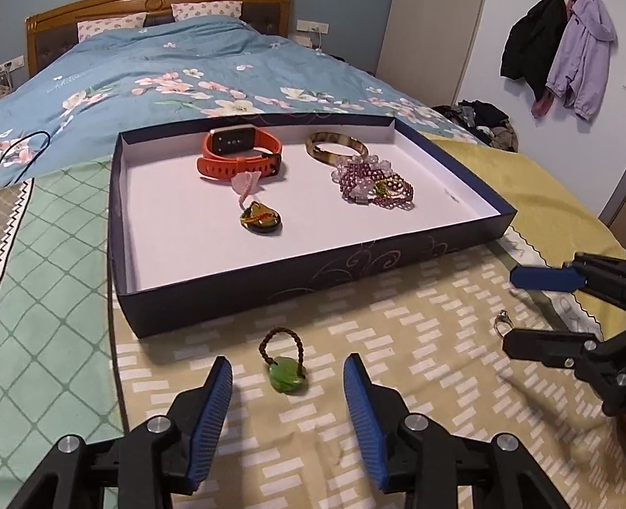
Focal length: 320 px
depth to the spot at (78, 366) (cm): 10.9
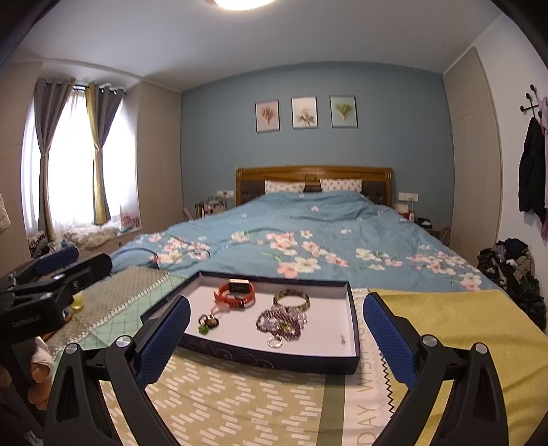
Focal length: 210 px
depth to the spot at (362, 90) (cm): 198.3
